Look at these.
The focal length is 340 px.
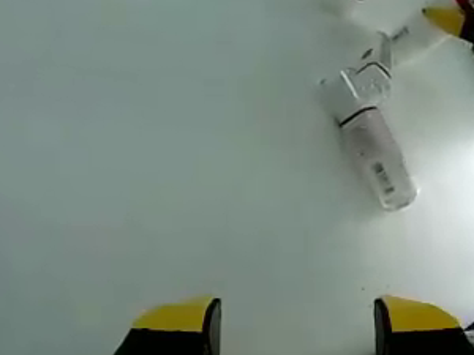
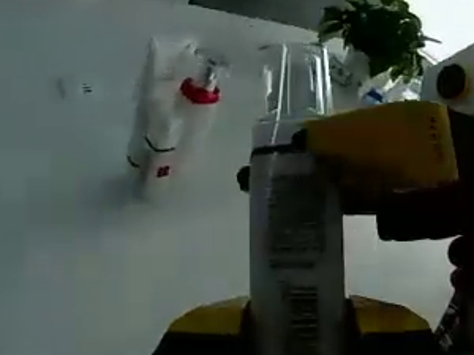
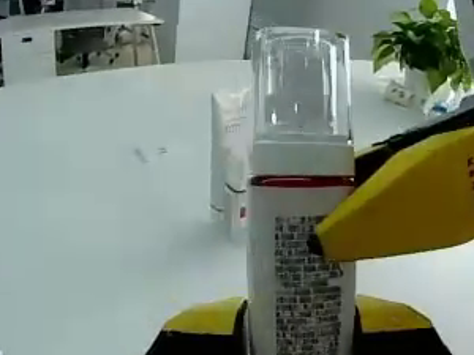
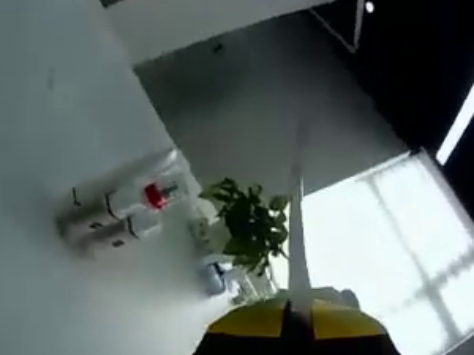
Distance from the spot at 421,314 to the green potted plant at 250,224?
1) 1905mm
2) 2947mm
1
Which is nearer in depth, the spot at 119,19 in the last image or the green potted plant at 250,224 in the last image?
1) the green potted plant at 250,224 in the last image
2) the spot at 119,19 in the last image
1
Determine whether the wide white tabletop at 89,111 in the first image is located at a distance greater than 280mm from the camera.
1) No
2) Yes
1
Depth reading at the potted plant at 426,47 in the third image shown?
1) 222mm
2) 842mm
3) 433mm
2
